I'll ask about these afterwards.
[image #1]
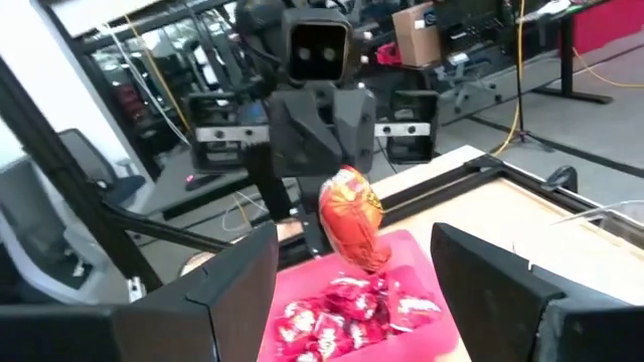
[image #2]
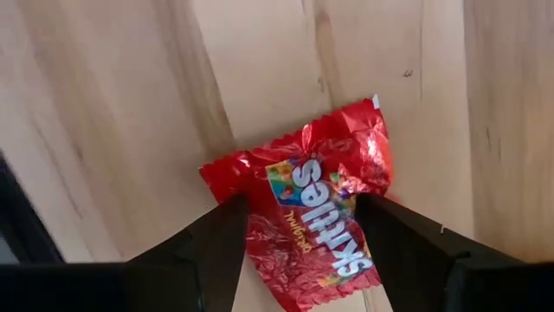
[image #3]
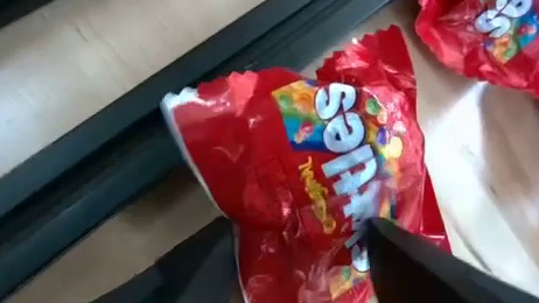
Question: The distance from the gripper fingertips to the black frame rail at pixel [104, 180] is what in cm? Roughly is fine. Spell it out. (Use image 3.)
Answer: Six centimetres

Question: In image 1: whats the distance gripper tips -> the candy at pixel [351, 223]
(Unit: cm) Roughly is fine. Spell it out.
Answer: Six centimetres

